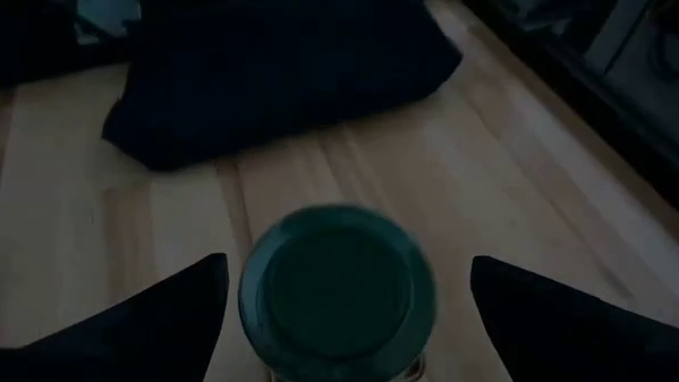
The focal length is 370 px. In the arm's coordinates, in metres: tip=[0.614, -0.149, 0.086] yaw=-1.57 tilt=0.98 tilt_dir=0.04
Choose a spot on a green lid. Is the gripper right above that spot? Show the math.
Green lid: at (336, 288)
Where the gripper would land: (356, 268)
Error right in the image ≈ -0.006 m
Error up in the image ≈ -0.015 m
Image right, in the arm's axes = (cos(yaw), sin(yaw)) = (cos(-1.57), sin(-1.57)) = (0.001, -1.000)
Image up, in the arm's axes = (-sin(yaw), cos(yaw)) = (1.000, 0.001)
Move = error right · image right + error up · image up = -0.006 · (0.001, -1.000) + (-0.015) · (1.000, 0.001) = (-0.015, 0.006) m
New position = tip + move = (0.614, -0.149) + (-0.015, 0.006) = (0.599, -0.143) m
Length of the move = √((-0.015)² + 0.006²) = 0.016 m
Lined up (within 0.02 m)? 0.016 < 0.02, so yes
